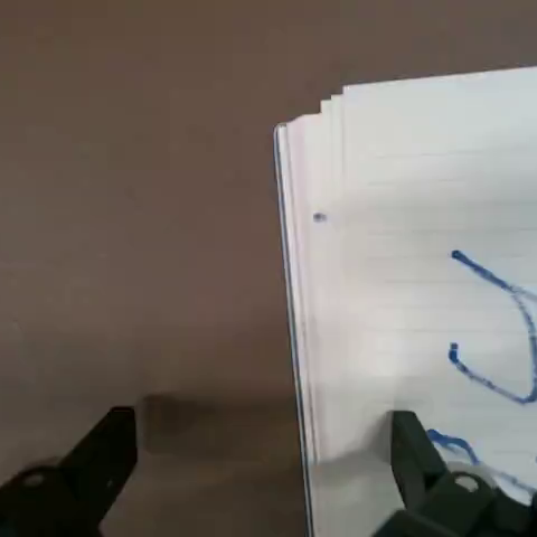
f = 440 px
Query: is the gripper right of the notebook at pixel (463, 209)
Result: no
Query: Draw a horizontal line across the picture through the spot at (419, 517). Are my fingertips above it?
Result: yes
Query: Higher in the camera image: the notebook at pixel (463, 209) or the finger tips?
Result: the notebook at pixel (463, 209)
